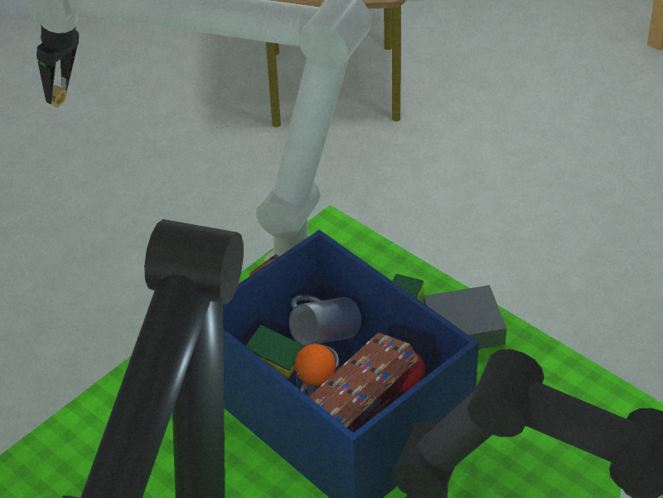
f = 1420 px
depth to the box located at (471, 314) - 2.71 meters
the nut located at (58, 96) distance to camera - 2.81 meters
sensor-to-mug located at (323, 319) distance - 2.54 meters
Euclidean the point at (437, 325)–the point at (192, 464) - 0.56 meters
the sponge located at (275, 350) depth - 2.52 meters
